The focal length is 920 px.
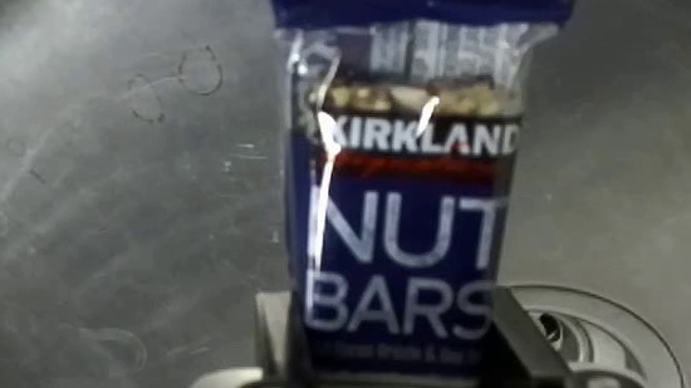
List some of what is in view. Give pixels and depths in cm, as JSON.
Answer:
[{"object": "nut bar", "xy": [405, 210], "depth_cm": 14.1}]

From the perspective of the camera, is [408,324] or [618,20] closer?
[408,324]

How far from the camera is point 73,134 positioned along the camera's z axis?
1.077ft

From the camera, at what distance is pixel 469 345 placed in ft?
0.490

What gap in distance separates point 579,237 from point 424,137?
216mm

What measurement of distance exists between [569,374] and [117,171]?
23.6cm

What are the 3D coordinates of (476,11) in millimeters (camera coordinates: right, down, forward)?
(18, -26, 135)

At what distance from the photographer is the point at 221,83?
1.042ft

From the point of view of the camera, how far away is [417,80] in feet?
0.453

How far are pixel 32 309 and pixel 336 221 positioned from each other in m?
0.259

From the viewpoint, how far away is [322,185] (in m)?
0.139

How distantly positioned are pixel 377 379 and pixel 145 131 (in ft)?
0.658

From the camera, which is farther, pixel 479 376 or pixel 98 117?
pixel 98 117

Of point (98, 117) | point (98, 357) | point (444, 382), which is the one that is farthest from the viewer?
point (98, 357)

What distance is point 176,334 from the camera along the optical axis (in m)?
0.368

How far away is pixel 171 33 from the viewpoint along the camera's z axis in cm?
31.0

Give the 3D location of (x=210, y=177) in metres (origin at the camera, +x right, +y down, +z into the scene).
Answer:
(-0.050, -0.006, 0.335)

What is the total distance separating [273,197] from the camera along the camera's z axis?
33.8cm
